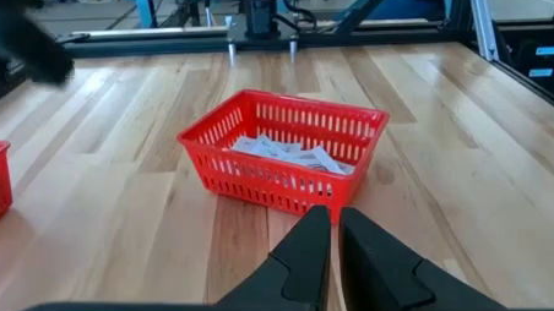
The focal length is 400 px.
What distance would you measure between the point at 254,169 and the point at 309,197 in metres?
0.05

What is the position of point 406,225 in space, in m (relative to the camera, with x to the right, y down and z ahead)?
(0.101, 0.055, 0.302)

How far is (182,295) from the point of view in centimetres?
25.9

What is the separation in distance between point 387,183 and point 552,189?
0.14 meters

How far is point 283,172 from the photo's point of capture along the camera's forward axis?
29.3cm

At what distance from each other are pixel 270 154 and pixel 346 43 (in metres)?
0.42

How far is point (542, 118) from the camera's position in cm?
44.4

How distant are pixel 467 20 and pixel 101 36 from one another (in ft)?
2.25

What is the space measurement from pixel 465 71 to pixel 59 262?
0.57 metres

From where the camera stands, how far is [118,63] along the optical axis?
0.69 meters

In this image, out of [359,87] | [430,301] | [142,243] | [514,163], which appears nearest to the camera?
[430,301]

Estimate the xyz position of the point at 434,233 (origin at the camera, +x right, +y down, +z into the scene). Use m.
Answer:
(0.120, 0.059, 0.293)

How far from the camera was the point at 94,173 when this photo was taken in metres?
0.40

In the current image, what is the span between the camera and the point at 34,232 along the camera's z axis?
327 millimetres

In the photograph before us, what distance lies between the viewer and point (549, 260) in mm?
257

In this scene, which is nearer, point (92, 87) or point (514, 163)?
point (514, 163)

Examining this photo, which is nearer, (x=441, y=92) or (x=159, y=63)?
(x=441, y=92)

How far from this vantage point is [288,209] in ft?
1.04

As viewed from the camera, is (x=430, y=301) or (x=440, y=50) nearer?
(x=430, y=301)

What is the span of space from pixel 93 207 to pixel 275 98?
0.19 meters

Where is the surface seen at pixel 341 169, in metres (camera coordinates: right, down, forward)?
(0.059, 0.013, 0.356)

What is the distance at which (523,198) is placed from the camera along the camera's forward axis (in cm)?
32.2

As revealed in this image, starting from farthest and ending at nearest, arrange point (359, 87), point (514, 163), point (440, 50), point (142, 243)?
1. point (440, 50)
2. point (359, 87)
3. point (514, 163)
4. point (142, 243)
